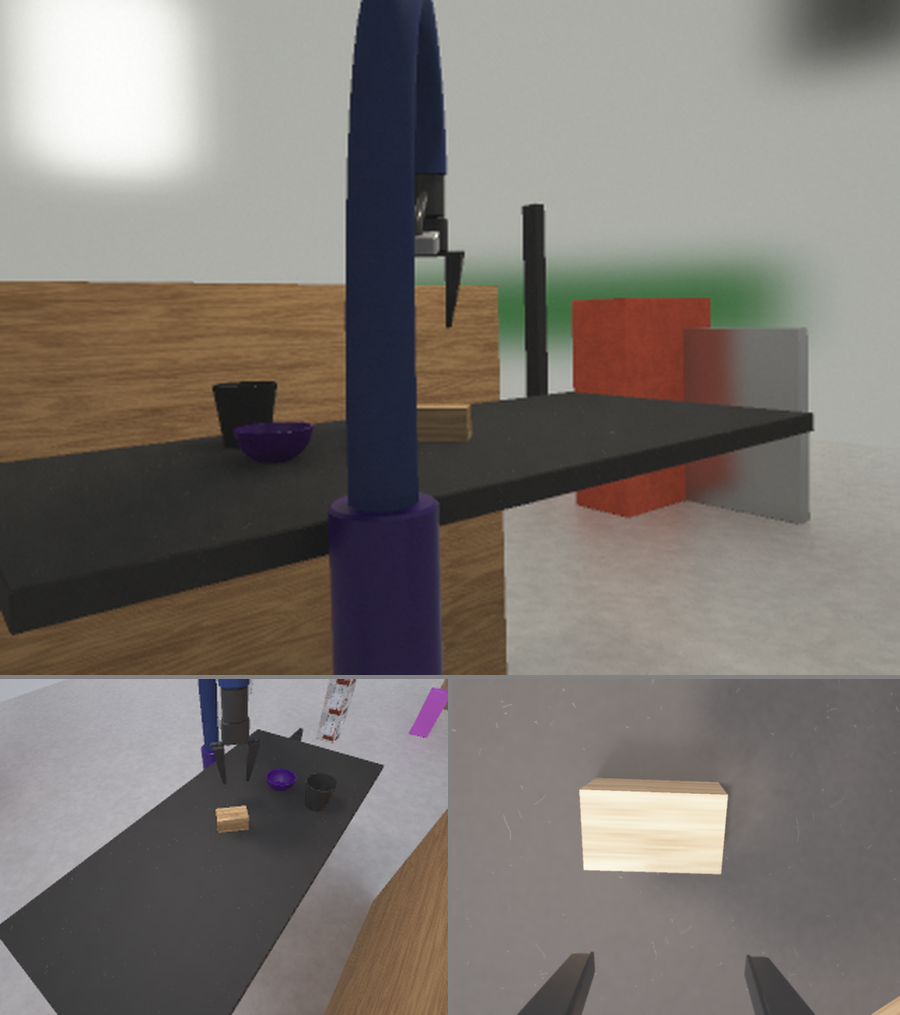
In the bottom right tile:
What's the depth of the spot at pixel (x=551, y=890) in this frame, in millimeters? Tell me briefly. The camera is 279 mm from the spot at pixel (x=551, y=890).
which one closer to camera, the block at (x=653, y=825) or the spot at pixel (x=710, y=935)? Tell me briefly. The block at (x=653, y=825) is closer.
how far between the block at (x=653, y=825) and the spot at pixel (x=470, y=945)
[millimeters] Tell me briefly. Looks like 201 mm.
